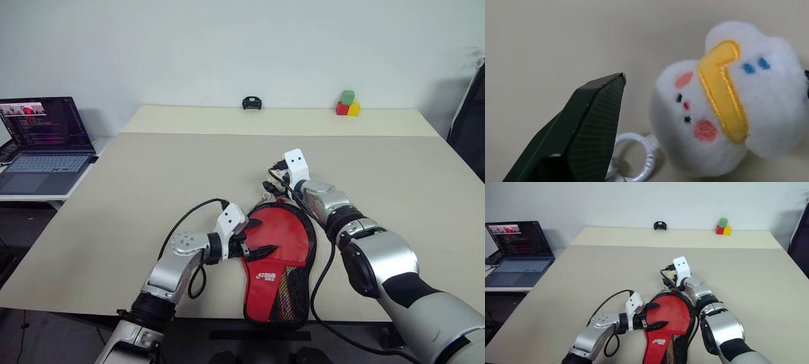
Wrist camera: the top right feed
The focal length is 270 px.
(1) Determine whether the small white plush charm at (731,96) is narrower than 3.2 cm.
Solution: No
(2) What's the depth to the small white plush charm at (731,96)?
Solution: The small white plush charm at (731,96) sits 9.0 cm from the camera.
